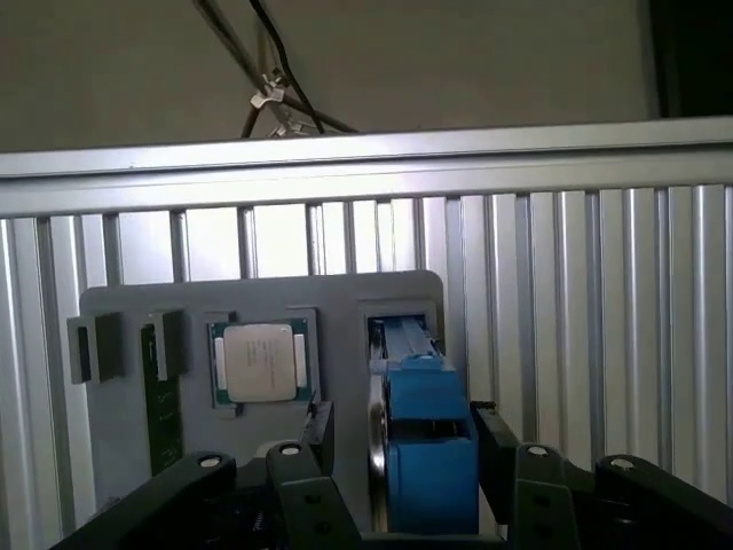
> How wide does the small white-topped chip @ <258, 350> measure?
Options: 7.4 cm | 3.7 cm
3.7 cm
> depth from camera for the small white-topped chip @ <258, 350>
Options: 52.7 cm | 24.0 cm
24.0 cm
